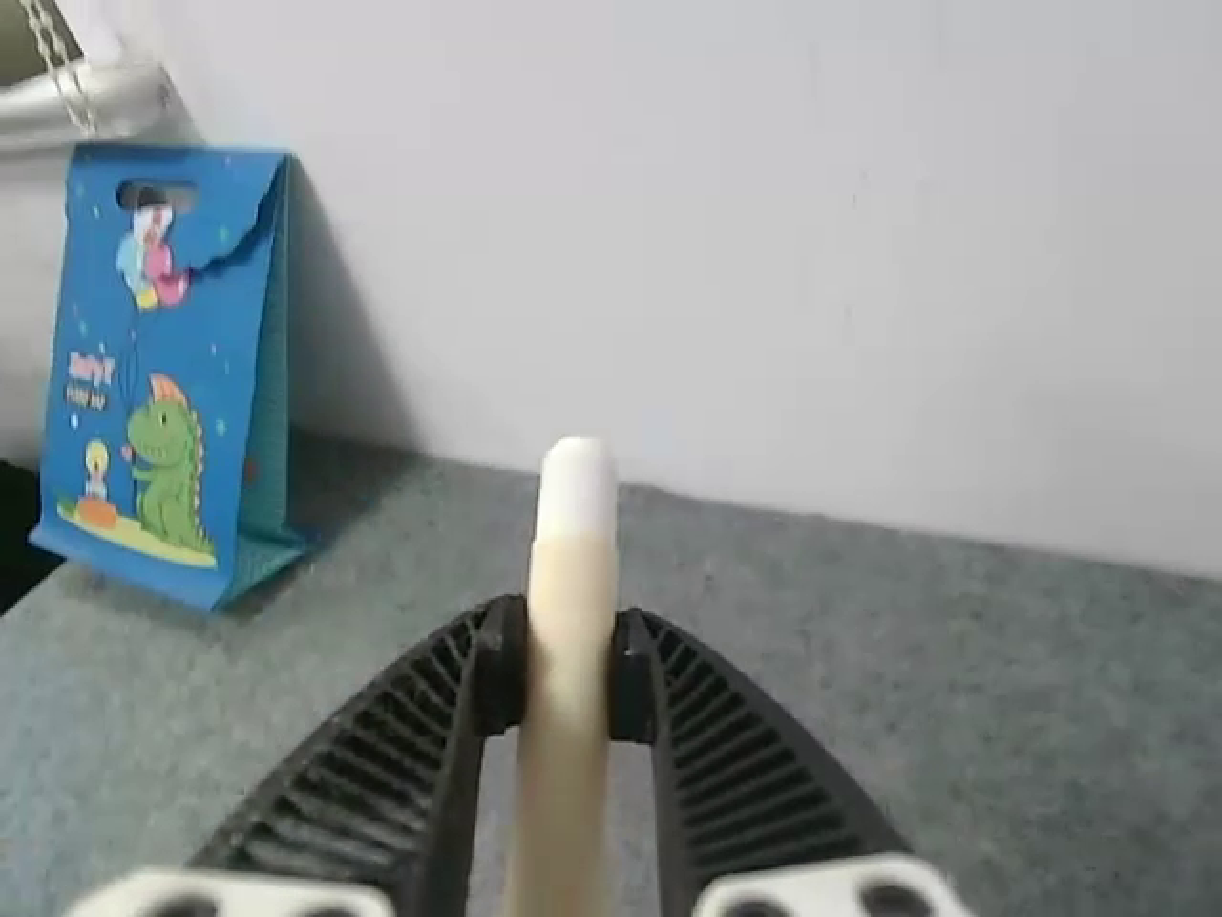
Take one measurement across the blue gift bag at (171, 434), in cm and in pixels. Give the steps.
True size ≈ 26.3 cm
Edges: (165, 593), (183, 150)
Apparent size = √((183 - 165)² + (593 - 150)²) = 443 px
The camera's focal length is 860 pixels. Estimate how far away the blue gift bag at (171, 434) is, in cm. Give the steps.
Distance from the camera = focal length × true size / apparent size = 860 × 26.3 / 443 = 51.1 cm
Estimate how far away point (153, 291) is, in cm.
52.3
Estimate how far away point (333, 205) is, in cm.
49.9
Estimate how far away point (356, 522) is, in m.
0.553
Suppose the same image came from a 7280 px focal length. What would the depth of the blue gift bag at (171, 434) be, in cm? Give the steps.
Distance from the camera = focal length × true size / apparent size = 7280 × 26.3 / 443 = 432.2 cm
